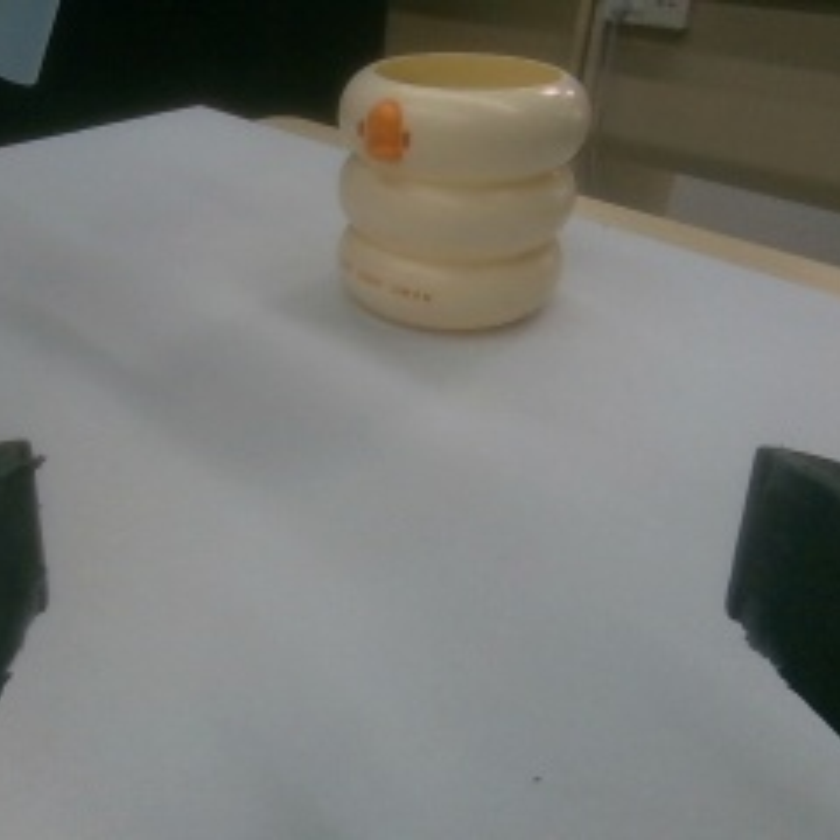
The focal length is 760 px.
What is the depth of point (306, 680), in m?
0.188
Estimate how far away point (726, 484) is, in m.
0.249
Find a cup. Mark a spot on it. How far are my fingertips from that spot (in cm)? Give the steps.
Where the fingertips would meet: pixel (374, 464), depth ≈ 11.2 cm
Cup: pixel (460, 120), depth ≈ 27.8 cm
Forward = object depth − fingertip depth = 27.8 − 11.2 = 16.6 cm
Right of the fingertips ≈ 4.5 cm
Down from the fingertips ≈ -11.6 cm
Straight-line distance = √(forward² + right² + down²) = √(16.6² + 4.5² + (-11.6)²) = 20.7 cm
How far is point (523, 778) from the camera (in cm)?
16.8
